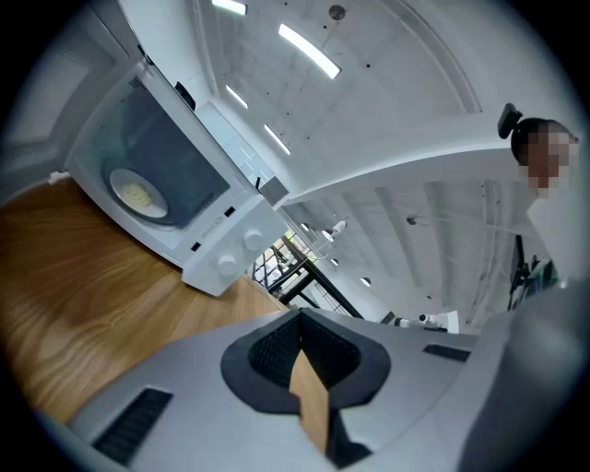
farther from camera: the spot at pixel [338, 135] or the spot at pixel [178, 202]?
spot at pixel [338, 135]
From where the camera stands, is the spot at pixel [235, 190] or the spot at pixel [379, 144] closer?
spot at pixel [235, 190]
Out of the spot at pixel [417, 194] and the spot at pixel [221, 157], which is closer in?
spot at pixel [221, 157]
